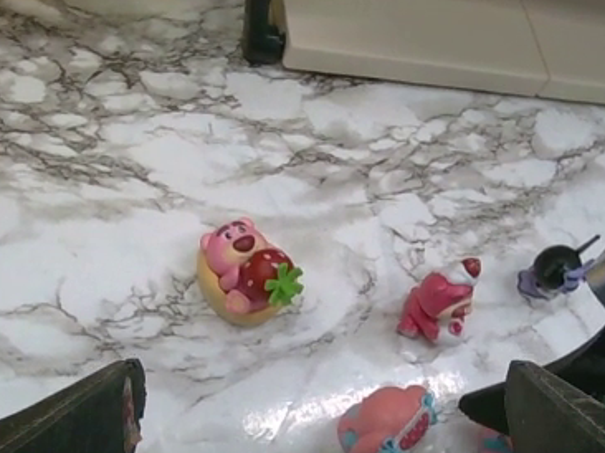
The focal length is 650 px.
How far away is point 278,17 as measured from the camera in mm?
500

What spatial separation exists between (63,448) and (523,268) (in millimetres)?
425

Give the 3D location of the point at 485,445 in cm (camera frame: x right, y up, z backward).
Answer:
(11.8, -14.1, -39.8)

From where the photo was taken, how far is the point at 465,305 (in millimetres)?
396

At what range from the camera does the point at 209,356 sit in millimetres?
383

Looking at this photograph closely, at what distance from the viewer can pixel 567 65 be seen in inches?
22.26

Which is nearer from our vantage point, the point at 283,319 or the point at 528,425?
the point at 528,425

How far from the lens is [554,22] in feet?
1.930

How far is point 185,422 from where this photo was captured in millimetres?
361

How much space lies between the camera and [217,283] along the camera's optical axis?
1.255 feet

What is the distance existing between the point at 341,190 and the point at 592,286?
0.265 m

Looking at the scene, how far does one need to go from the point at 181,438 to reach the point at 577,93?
44.5 centimetres

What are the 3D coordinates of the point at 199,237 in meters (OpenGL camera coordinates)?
(-0.065, -0.008, -0.418)

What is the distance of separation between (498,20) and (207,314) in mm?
364

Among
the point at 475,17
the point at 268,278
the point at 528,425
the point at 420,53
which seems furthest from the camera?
the point at 475,17

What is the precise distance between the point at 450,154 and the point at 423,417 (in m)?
0.239

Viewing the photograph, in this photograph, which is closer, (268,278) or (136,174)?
(268,278)

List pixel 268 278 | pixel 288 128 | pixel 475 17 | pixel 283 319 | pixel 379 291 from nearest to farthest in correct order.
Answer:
pixel 268 278, pixel 283 319, pixel 379 291, pixel 288 128, pixel 475 17

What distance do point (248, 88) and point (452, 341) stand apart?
232 mm

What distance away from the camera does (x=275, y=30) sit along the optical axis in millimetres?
485

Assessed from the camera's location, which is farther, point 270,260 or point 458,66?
point 458,66

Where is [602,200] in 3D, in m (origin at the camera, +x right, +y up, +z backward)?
(0.256, 0.022, -0.540)

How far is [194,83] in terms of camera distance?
0.474 metres
